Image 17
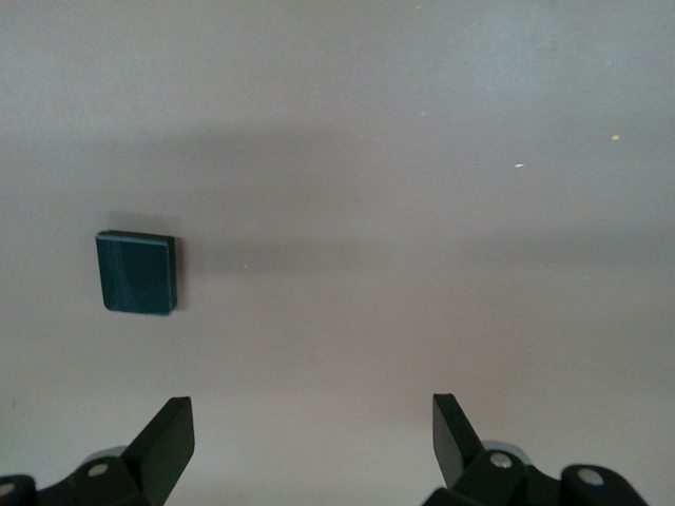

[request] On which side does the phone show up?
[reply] left
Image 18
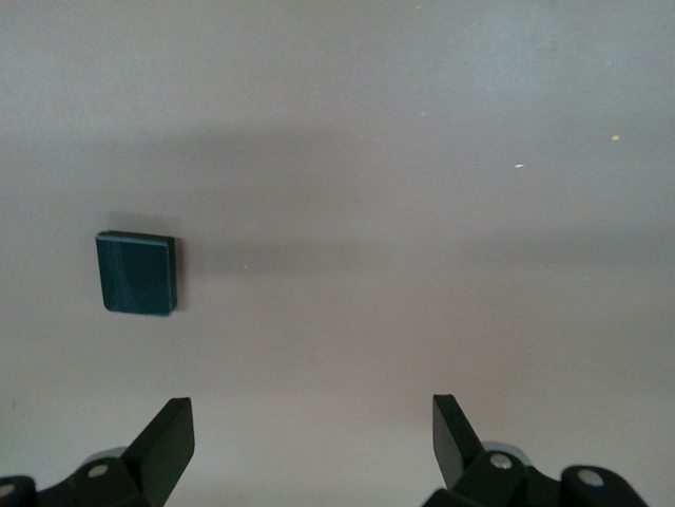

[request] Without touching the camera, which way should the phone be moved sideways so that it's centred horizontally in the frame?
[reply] right
